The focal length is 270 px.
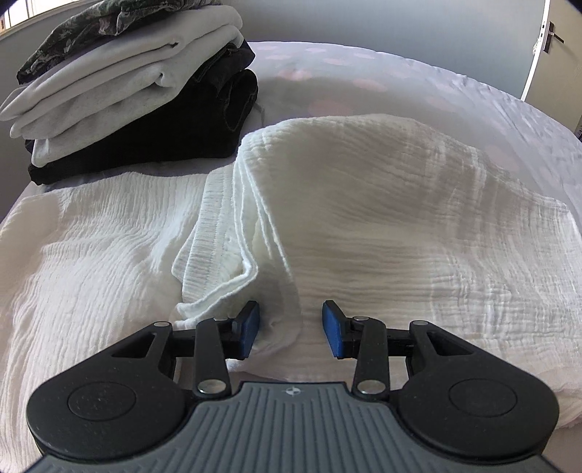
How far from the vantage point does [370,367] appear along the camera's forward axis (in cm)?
6.6

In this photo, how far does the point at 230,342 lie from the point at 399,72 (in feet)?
2.424

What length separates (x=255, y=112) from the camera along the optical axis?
0.357 meters

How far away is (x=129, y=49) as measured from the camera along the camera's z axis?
0.138 meters

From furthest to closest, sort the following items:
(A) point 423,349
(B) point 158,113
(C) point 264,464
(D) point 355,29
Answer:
(D) point 355,29 > (B) point 158,113 > (A) point 423,349 > (C) point 264,464

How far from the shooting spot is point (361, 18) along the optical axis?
3.797ft

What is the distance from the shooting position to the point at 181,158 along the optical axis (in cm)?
27.6

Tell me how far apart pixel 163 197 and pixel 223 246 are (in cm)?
8.9

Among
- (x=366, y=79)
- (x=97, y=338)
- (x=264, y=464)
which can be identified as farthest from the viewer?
(x=366, y=79)

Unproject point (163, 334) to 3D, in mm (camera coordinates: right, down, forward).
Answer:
(-44, 31, 81)

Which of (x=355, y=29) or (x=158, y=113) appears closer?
(x=158, y=113)

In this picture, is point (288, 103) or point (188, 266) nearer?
point (188, 266)

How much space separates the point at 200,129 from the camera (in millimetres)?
243

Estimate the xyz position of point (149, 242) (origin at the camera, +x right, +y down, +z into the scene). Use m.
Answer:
(-0.098, 0.000, 0.167)

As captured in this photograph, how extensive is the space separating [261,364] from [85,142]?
0.272 meters

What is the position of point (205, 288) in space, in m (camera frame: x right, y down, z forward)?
(-0.047, 0.025, 0.141)

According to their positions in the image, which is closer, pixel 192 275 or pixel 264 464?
pixel 264 464

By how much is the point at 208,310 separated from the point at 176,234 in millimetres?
67

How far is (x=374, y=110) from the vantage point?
38.1 cm

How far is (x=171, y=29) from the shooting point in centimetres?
14.3

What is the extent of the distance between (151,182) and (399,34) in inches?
67.86

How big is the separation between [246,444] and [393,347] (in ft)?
0.201

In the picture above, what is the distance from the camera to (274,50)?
64.7 centimetres
